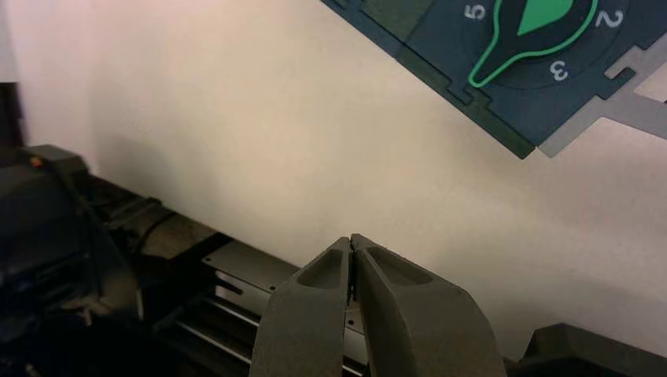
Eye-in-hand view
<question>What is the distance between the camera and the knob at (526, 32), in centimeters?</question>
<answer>about 17.2 cm</answer>
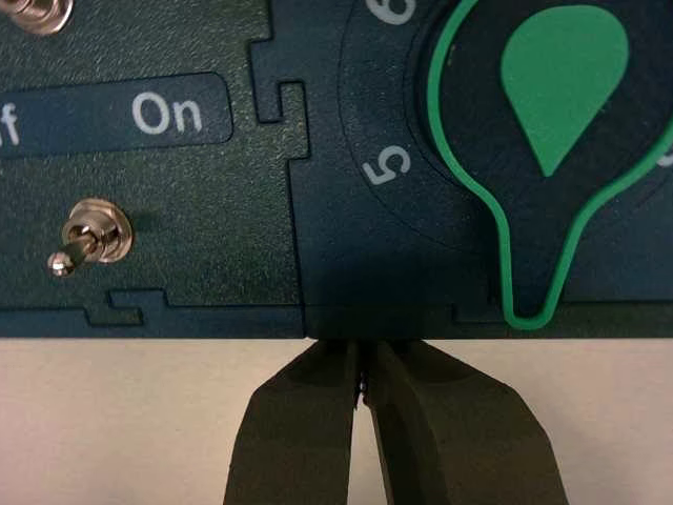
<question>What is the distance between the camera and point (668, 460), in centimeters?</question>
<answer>about 23.0 cm</answer>
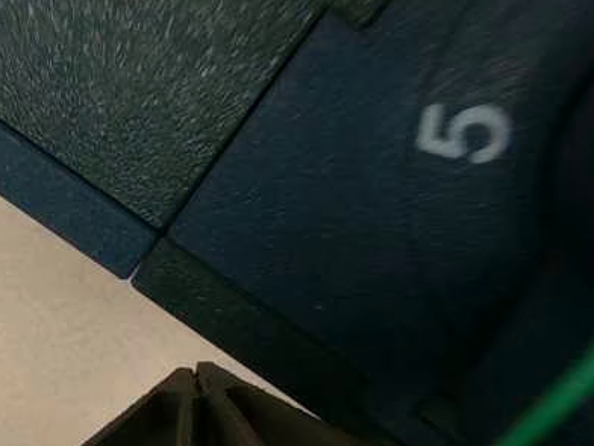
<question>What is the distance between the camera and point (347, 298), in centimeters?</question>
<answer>about 9.6 cm</answer>
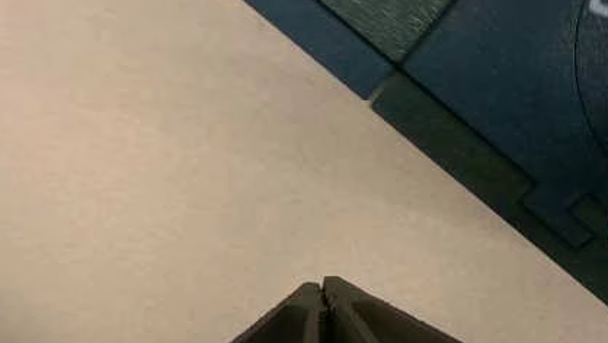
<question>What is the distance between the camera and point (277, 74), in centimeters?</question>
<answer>about 23.4 cm</answer>
